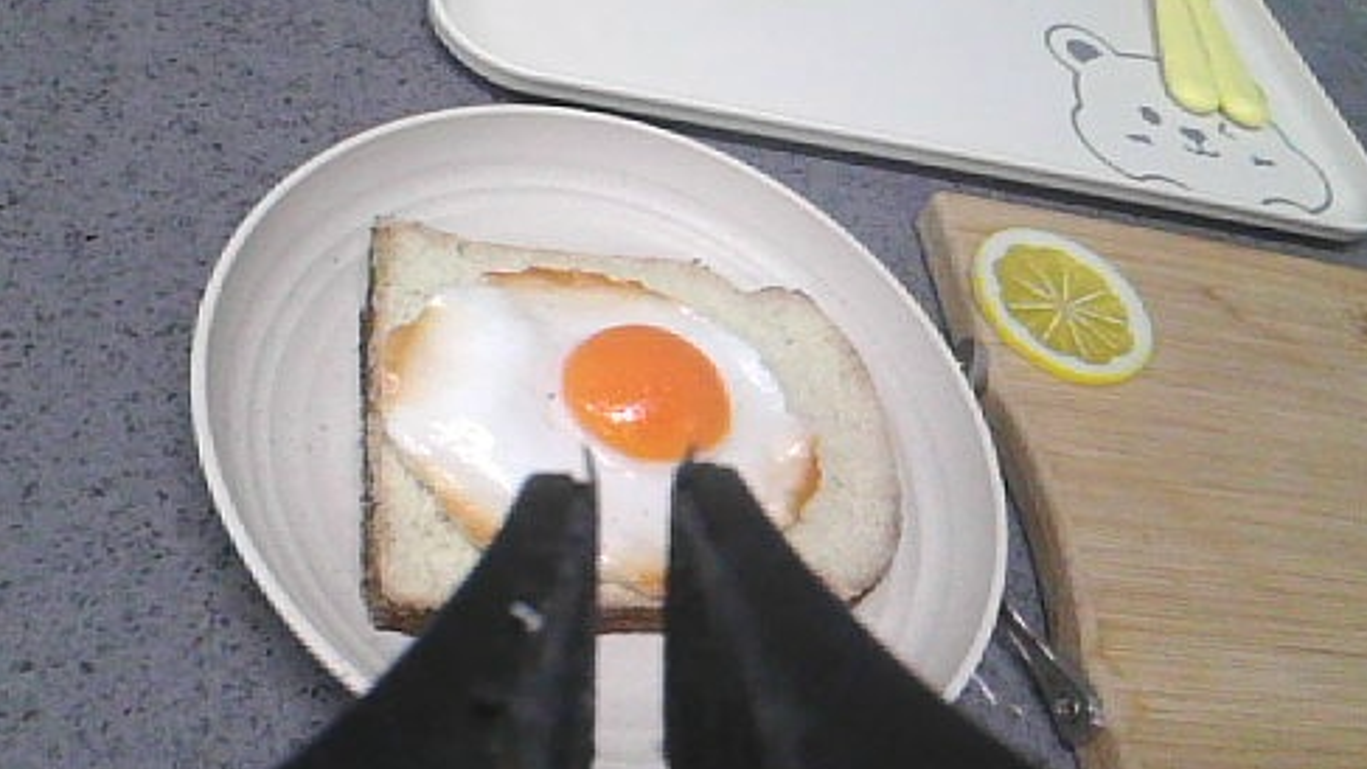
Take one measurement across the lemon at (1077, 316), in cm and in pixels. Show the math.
Actual span ~ 5.7 cm
Edge pixels: (981, 248), (1143, 364)
Span in pixels = sqrt((1143 - 981)**2 + (364 - 248)**2) = 199 px
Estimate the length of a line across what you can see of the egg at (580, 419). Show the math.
Actual span ~ 10.7 cm
Edge pixels: (379, 358), (811, 490)
Span in pixels = sqrt((811 - 379)**2 + (490 - 358)**2) = 452 px
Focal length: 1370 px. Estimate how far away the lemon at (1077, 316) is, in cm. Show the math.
Distance = focal length * actual span / span in pixels = 1370 * 5.7 / 199 = 39.2 cm
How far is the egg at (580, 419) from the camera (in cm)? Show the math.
Distance = focal length * actual span / span in pixels = 1370 * 10.7 / 452 = 32.4 cm
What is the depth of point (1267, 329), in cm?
44.1
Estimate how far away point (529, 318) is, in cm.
33.2
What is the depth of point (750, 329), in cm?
36.1
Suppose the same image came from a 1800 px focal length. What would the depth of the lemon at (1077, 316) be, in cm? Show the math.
Distance = focal length * actual span / span in pixels = 1800 * 5.7 / 199 = 51.6 cm
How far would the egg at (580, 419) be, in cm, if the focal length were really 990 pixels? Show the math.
Distance = focal length * actual span / span in pixels = 990 * 10.7 / 452 = 23.4 cm
